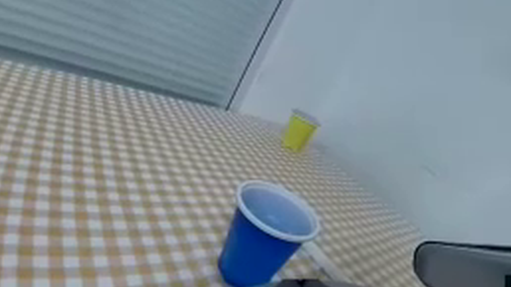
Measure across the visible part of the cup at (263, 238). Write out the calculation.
True span ~ 5.6 cm
Endpoints: (228, 229), (299, 248)
Apparent span = sqrt((299 - 228)**2 + (248 - 229)**2) = 73 px
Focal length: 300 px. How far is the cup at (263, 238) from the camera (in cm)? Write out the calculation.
Distance from the camera = focal length * true span / apparent span = 300 * 5.6 / 73 = 23.0 cm
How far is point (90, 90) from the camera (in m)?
0.418
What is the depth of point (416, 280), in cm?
38.6
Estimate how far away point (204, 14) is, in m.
0.567
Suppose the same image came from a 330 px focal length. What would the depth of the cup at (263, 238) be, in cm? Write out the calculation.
Distance from the camera = focal length * true span / apparent span = 330 * 5.6 / 73 = 25.3 cm
